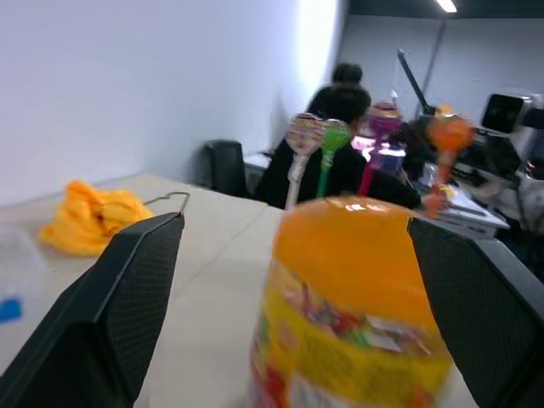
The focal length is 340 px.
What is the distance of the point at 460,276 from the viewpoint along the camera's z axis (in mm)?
75

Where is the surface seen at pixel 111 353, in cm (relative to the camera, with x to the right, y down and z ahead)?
(-2.9, 2.7, 6.0)

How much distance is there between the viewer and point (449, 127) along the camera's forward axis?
0.247 meters

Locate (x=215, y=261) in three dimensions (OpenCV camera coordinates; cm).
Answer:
(-9.0, 9.2, 54.5)

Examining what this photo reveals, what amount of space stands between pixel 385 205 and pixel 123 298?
0.202 m

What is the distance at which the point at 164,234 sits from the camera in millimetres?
85

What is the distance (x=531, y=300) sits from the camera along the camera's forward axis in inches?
2.34

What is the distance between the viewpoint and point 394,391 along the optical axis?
0.566 ft

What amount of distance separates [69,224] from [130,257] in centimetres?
49.8

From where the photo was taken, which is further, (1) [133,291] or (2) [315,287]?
(2) [315,287]

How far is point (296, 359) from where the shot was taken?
19.5 cm

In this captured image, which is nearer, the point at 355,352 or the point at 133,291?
the point at 133,291

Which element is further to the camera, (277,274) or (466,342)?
(277,274)

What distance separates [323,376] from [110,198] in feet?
1.589

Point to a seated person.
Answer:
(342, 102)

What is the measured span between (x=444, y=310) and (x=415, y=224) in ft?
0.093

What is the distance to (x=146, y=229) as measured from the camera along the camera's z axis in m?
0.078

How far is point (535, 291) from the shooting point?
6.1 centimetres
